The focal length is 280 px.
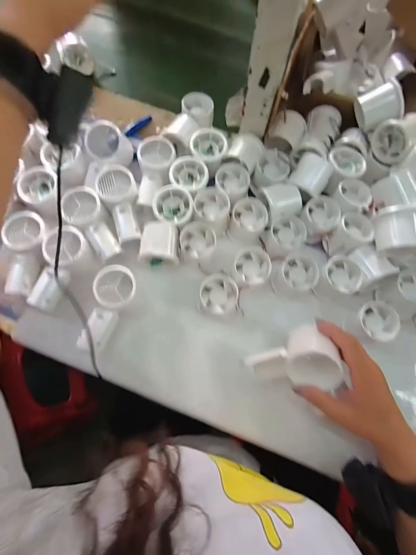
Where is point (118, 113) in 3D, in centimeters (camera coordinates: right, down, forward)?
(-16.1, -29.4, 50.9)

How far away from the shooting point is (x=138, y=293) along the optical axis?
0.402 m

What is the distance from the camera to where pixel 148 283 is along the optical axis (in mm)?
408

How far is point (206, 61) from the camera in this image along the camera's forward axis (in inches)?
24.84

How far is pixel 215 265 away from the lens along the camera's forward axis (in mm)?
426

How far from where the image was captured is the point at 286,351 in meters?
0.345

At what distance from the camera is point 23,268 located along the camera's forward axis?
382 mm

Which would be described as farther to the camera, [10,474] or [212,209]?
[212,209]

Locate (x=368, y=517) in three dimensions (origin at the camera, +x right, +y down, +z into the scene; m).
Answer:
(0.178, 0.266, 0.315)

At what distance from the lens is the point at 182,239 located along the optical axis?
40.7cm

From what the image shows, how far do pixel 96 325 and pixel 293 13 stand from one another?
407mm

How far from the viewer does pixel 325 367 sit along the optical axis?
0.312 meters

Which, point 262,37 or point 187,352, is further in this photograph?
point 187,352

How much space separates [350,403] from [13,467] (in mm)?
318

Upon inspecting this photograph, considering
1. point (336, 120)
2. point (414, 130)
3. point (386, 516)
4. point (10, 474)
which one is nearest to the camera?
point (10, 474)

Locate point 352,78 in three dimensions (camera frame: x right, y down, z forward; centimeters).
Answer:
(25.2, -34.7, 49.5)

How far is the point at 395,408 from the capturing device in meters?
0.319

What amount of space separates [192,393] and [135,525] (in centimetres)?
22.3

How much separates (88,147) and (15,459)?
39.7cm

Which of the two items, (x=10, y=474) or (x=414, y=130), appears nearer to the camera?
(x=10, y=474)

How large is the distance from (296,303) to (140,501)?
310 millimetres

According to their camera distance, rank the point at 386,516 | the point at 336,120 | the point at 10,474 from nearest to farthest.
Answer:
the point at 10,474 → the point at 386,516 → the point at 336,120

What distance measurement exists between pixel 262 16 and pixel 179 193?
0.214 meters
